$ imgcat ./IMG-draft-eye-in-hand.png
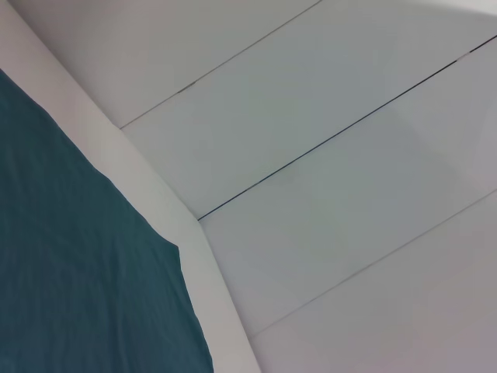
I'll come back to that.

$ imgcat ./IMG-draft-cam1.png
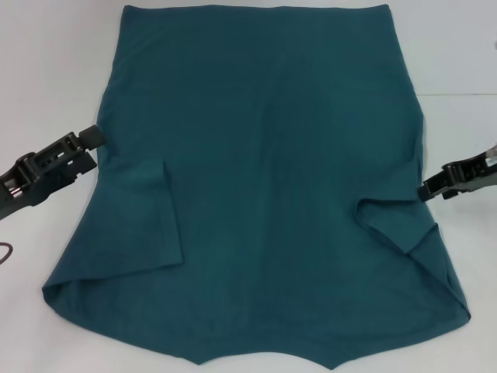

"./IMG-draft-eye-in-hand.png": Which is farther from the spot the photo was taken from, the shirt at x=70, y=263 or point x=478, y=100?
Point x=478, y=100 is further away.
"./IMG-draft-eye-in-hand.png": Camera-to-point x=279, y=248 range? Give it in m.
Point x=279, y=248 sits about 1.184 m away.
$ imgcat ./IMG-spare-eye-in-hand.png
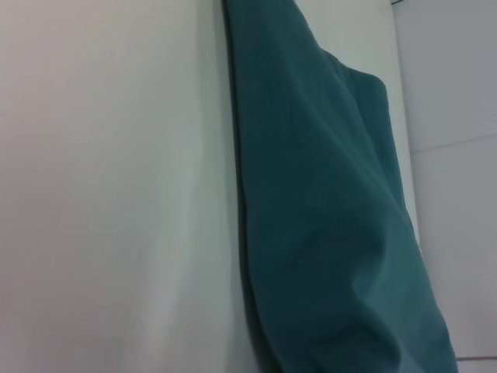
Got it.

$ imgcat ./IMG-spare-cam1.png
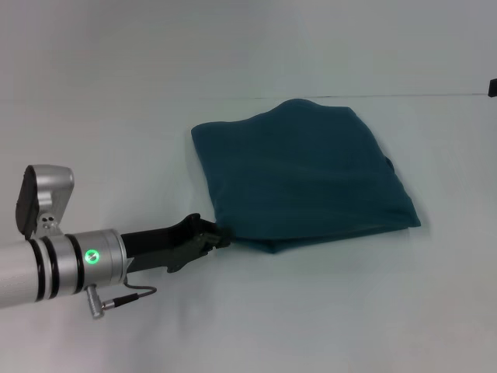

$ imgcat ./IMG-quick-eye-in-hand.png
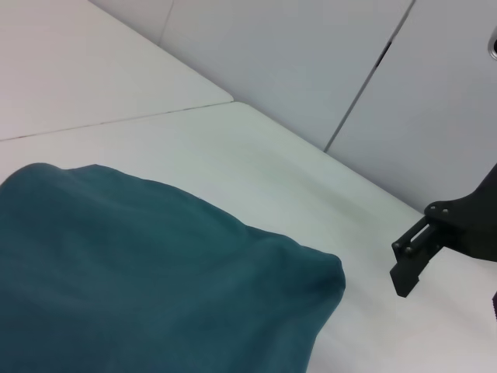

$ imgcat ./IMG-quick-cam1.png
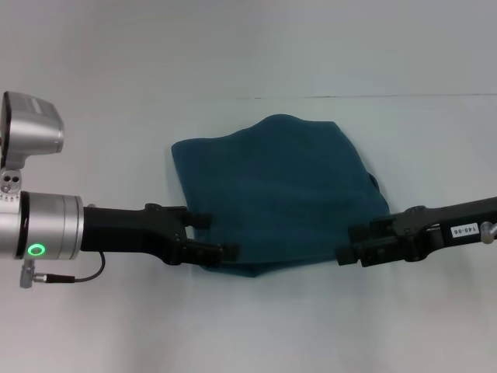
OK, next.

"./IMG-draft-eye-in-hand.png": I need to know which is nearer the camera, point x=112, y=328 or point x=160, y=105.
It looks like point x=112, y=328 is nearer.
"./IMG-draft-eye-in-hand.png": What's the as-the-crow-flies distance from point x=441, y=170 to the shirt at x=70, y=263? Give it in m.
Around 0.923 m, point to point.
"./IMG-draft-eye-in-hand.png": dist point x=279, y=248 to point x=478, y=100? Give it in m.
0.617 m
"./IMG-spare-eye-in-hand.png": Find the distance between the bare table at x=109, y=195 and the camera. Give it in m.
Looks like 0.146 m.
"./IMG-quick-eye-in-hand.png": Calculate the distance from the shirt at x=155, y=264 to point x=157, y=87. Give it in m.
Best guess: 0.464 m.
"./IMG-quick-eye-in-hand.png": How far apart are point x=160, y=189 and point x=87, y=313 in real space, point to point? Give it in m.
0.166 m
